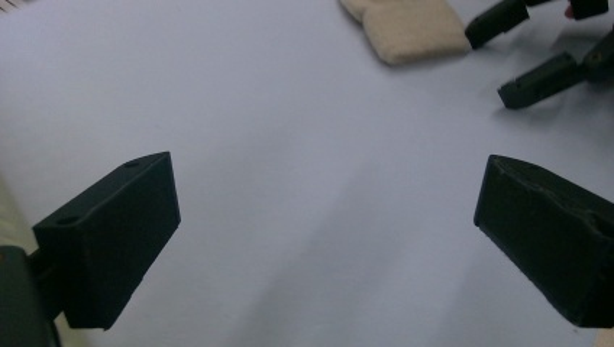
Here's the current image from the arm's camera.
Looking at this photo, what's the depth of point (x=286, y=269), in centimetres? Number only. 15.6
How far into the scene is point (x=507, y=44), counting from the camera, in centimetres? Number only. 24.6
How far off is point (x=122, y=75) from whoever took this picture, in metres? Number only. 0.236
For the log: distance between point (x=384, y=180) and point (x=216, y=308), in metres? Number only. 0.112
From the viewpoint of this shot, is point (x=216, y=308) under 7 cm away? no
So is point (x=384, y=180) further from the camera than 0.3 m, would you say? no
